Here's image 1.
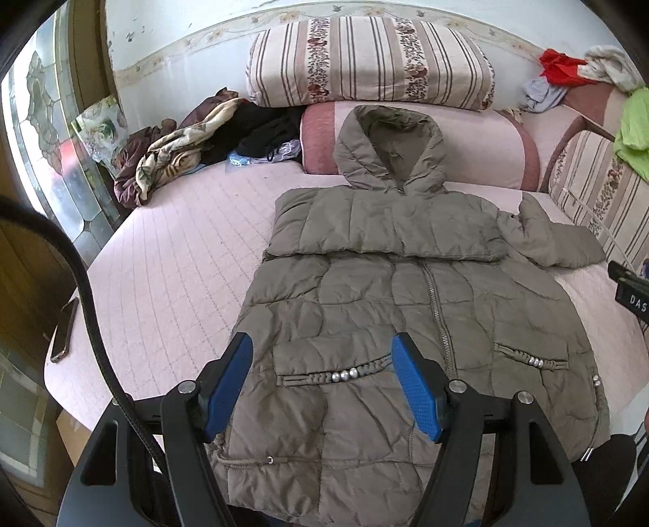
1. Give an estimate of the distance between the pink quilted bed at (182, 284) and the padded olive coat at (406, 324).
I get 36.4 cm.
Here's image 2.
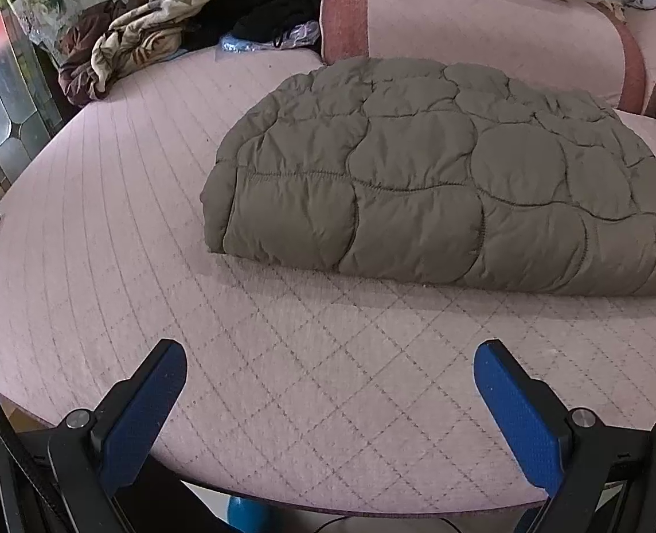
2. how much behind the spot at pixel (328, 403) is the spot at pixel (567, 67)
I'd say 31.8 cm.
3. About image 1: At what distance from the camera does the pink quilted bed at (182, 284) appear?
Its depth is about 38.6 cm.
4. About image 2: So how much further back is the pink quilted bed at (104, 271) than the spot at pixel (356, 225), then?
The pink quilted bed at (104, 271) sits 5.0 cm further back.
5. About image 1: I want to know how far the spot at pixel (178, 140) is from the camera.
Depth: 62.9 cm.
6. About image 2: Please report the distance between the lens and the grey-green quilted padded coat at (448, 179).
24.6 cm from the camera.
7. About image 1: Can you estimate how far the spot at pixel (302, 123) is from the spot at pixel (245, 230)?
Close to 43.0 cm.
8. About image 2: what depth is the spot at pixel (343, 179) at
Maybe 25.9 cm.
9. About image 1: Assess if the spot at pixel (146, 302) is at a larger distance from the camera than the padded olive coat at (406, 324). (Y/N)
Y.
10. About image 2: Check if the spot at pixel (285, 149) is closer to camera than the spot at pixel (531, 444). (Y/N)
N.
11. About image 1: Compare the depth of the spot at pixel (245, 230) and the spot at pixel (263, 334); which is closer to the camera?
The closer one is the spot at pixel (263, 334).
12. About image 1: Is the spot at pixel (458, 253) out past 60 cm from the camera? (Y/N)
N.
